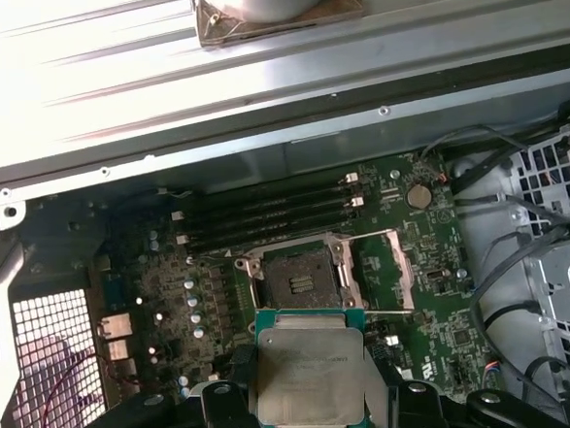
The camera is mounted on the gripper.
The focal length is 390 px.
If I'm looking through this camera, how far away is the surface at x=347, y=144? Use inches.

approx. 10.5 in

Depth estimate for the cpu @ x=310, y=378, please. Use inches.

approx. 6.1 in

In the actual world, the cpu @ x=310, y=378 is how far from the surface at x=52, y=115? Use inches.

approx. 14.0 in

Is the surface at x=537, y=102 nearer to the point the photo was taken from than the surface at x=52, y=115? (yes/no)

yes

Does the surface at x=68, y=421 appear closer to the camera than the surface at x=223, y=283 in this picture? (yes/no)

yes

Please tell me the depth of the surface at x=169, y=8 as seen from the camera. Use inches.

approx. 14.8 in

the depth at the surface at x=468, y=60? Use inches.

approx. 14.0 in

